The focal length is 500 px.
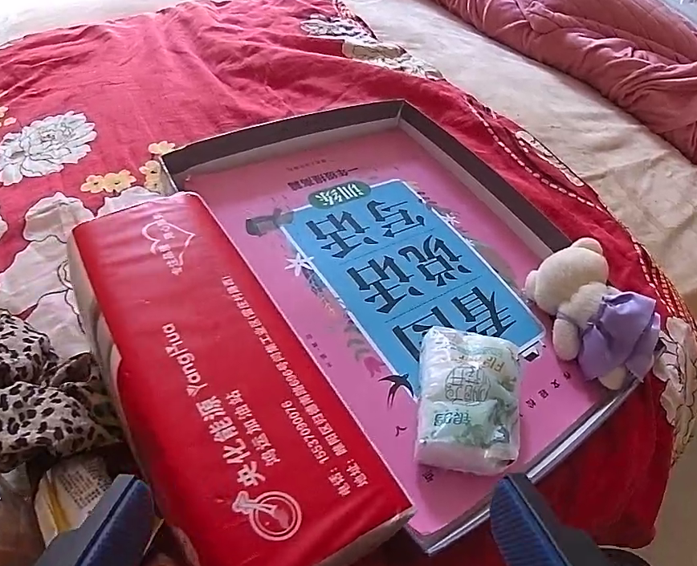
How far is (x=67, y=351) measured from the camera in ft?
0.796

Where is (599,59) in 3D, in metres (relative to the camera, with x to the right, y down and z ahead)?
(0.368, -0.340, 0.608)

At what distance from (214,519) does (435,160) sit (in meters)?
0.356

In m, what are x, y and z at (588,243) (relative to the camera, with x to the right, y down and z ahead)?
(0.165, -0.031, 0.312)

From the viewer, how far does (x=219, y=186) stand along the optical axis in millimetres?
345

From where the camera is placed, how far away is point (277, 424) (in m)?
0.159

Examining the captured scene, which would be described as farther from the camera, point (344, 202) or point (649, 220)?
point (649, 220)

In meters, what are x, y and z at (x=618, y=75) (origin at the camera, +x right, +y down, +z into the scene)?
(0.392, -0.314, 0.597)

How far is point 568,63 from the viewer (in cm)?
64.4

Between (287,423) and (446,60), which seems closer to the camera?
(287,423)

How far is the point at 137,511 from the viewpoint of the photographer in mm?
96

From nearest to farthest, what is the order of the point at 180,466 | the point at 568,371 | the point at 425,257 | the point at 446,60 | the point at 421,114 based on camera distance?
the point at 180,466, the point at 568,371, the point at 425,257, the point at 421,114, the point at 446,60

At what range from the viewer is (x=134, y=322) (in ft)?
0.568

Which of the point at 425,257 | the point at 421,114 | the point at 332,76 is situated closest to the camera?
the point at 425,257

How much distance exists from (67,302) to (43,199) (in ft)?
0.368

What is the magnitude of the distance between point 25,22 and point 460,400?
821 mm

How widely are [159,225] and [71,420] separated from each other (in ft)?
0.305

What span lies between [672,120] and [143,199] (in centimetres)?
68.4

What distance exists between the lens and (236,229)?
32.4cm

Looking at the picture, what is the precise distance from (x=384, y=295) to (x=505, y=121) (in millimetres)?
285

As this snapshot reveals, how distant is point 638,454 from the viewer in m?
0.269

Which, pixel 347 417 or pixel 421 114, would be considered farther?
pixel 421 114

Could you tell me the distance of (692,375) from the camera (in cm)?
32.5
